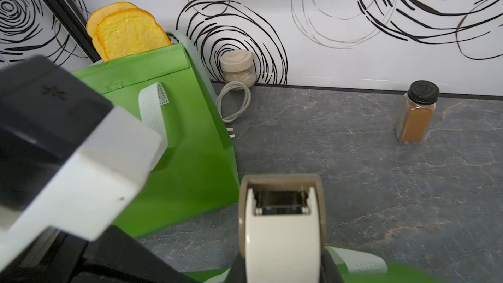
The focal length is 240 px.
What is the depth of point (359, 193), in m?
0.397
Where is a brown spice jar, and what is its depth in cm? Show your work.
Location: (417, 111)
Endpoints: (403, 142), (427, 80)
Span in the image = √((427 - 403)² + (142 - 80)²) = 66 px
Real span ≈ 11.1 cm
Distance from the camera = focal length · real span / span in the image = 240 · 11.1 / 66 = 40.4 cm
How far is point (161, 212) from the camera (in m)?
0.361
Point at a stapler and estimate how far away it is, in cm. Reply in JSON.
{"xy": [281, 239], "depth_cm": 7.3}
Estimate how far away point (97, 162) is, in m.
0.067
